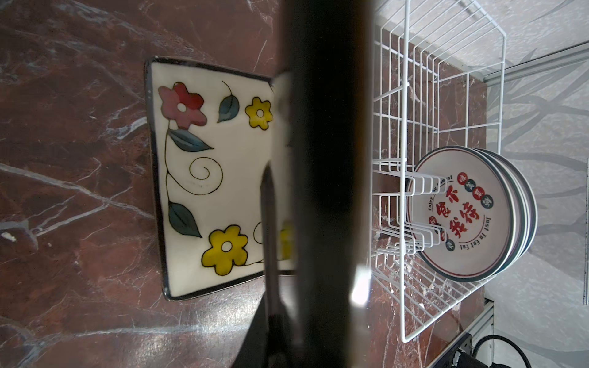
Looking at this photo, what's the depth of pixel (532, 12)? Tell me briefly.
Somewhere near 0.437 m.
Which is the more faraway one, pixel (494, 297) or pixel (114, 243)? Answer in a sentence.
The farther one is pixel (494, 297).
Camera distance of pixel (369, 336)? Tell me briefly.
Somewhere near 0.391 m.
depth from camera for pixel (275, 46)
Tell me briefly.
Roughly 0.277 m from the viewpoint.
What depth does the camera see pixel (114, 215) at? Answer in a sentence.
That's 0.194 m.
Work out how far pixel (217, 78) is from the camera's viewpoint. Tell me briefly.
Approximately 0.217 m.
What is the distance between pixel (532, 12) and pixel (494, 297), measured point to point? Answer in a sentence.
They're about 0.812 m apart.
